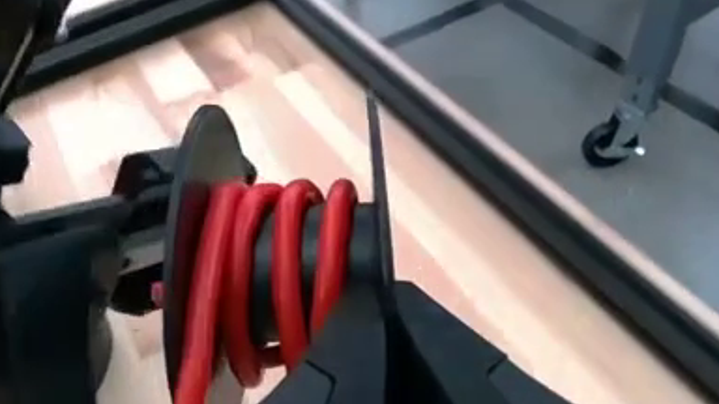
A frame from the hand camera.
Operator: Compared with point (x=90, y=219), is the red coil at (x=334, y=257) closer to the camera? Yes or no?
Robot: Yes.
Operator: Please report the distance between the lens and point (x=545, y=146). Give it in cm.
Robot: 154.4 centimeters.
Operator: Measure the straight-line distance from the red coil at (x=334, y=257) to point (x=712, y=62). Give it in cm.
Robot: 189.8 centimeters.
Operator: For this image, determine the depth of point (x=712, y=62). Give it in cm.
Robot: 170.0 centimeters.
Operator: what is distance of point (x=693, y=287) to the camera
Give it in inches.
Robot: 48.1 inches.
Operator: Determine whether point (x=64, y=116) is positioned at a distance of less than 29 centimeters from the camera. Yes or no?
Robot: No.
